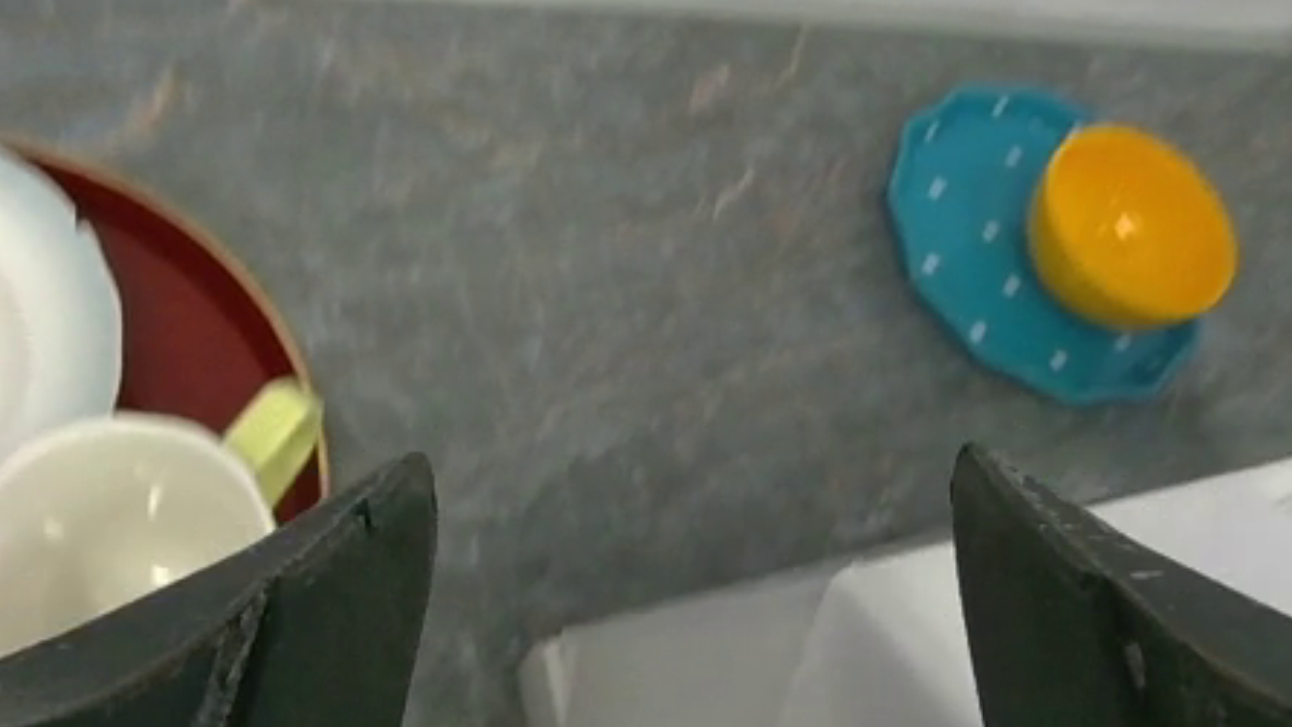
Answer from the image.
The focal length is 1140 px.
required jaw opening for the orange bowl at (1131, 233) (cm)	11.3
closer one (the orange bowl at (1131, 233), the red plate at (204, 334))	red plate
